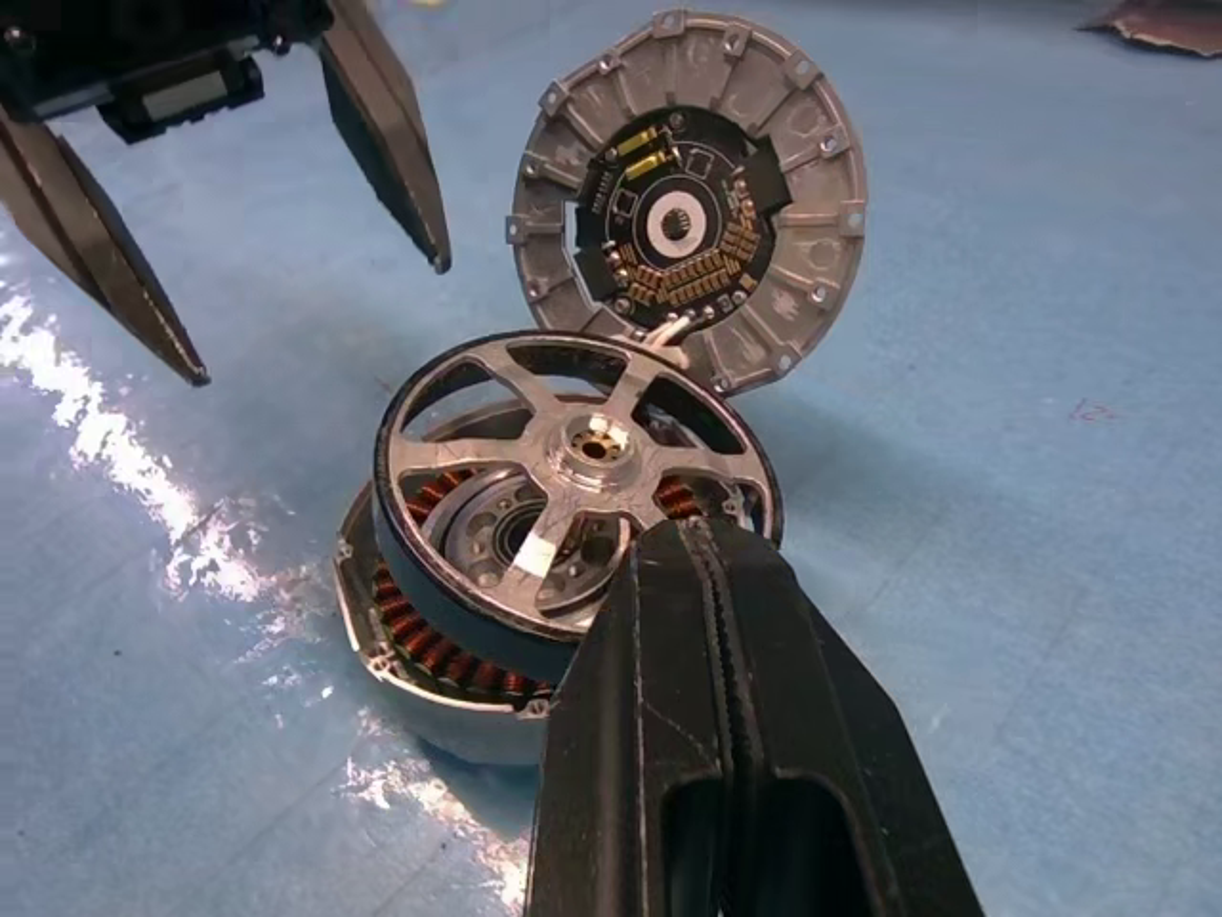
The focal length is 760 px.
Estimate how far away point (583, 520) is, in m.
0.148
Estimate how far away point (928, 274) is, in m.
0.285
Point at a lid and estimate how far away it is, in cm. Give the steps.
Position in the image: (684, 220)
Edges: (530, 132), (859, 251)
Apparent size = √((859 − 530)² + (251 − 132)²) = 350 px
True size ≈ 9.0 cm
Distance = focal length × true size ÷ apparent size = 760 × 9.0 ÷ 350 = 19.5 cm
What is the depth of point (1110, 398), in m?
0.230
